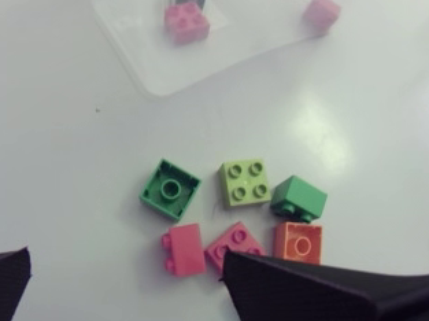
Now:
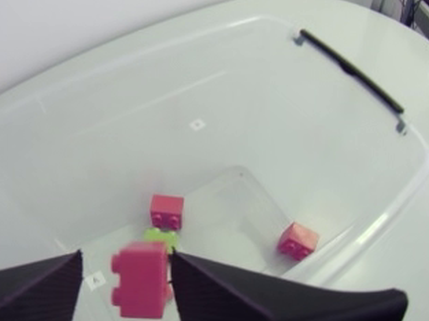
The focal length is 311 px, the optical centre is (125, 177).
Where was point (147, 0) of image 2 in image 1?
out of view
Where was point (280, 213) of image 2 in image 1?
out of view
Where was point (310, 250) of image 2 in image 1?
[333, 21]
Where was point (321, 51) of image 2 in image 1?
out of view
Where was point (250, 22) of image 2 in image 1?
out of view
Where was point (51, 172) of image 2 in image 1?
out of view
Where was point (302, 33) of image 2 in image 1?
out of view
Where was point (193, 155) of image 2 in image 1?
out of view
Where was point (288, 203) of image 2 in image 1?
out of view
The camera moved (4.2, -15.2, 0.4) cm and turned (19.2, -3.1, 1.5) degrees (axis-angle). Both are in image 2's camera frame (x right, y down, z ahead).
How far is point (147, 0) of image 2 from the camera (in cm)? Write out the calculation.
In image 1: out of view, so can't triangulate
Depth by eye ≈ 53.1 cm
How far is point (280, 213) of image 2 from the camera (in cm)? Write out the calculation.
In image 1: out of view, so can't triangulate
Depth by eye ≈ 31.1 cm
